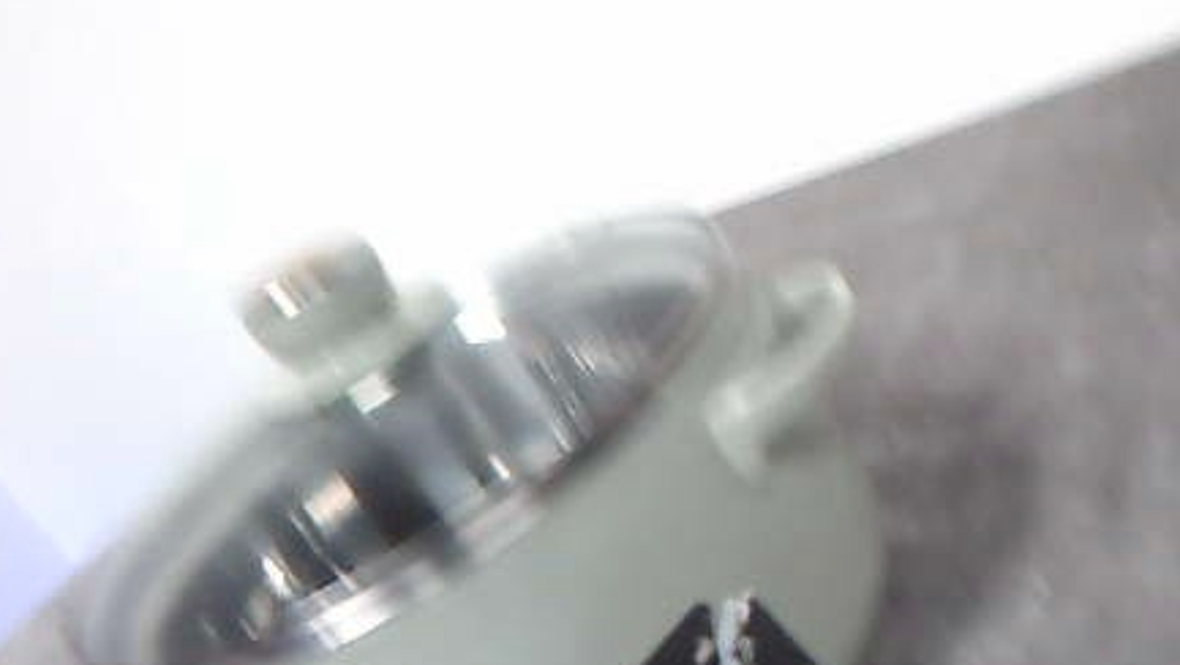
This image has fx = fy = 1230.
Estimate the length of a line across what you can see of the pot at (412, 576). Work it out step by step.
Physical span ≈ 26.5 cm
Edge pixels: (102, 577), (873, 510)
Span in pixels = √((873 − 102)² + (577 − 510)²) = 774 px
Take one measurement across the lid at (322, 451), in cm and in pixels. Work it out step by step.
Physical span ≈ 23.9 cm
Edge pixels: (97, 595), (693, 217)
Span in pixels = √((693 − 97)² + (595 − 217)²) = 706 px
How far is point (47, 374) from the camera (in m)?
1.320
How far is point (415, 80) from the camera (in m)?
0.951
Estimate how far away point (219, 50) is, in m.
0.988
